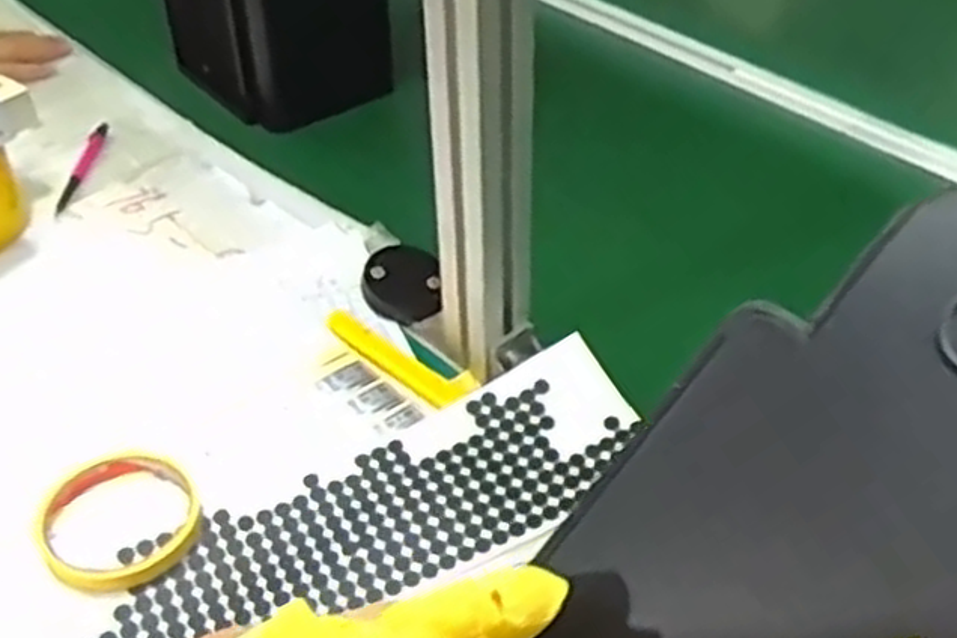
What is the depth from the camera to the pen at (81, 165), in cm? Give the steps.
Opposite edges: (103, 122), (57, 216)
Physical size parallel to the image plane: about 8.6 cm
Size in pixels = sqrt((103 - 57)^2 + (216 - 122)^2) = 105 px
Focal length: about 1020 px
Distance from the camera = focal length * physical size / size in pixels = 1020 * 8.6 / 105 = 83.5 cm
